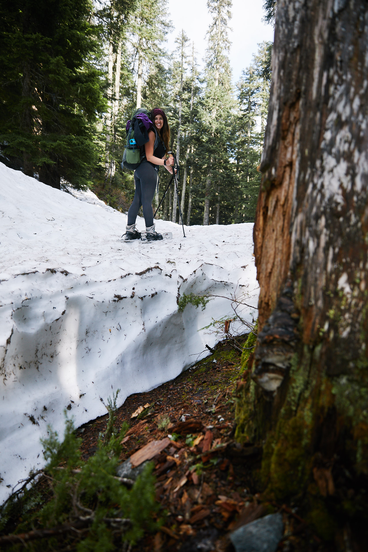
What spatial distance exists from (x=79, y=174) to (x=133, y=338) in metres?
9.55

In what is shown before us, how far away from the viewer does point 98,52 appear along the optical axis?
1012cm

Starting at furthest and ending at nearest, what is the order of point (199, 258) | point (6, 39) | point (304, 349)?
point (6, 39) → point (199, 258) → point (304, 349)

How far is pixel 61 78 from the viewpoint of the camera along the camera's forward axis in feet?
28.0

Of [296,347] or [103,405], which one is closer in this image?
[296,347]

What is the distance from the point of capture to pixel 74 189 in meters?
11.4

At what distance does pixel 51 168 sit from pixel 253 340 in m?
10.3

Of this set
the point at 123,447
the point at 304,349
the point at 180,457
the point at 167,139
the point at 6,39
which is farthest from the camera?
the point at 6,39

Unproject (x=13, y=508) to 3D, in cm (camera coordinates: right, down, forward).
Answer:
(-108, 147, 180)

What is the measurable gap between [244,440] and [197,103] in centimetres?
2953

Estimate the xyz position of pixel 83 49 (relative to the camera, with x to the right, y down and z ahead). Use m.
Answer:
(-3.28, -7.42, 9.31)

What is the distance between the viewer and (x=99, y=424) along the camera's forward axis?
8.15 feet

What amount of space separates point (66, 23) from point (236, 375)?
1186cm

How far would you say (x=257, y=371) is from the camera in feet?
4.58

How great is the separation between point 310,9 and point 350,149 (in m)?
0.73

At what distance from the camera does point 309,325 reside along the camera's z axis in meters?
1.25

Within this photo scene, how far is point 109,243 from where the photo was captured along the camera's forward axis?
4879mm

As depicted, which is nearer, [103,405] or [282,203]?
[282,203]

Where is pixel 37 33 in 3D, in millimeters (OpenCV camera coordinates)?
(-4165, -6878, 8078)

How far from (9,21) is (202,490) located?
1286 centimetres

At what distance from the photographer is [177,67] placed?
89.0 feet

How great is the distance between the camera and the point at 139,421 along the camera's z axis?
2361 mm

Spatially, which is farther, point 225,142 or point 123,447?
point 225,142
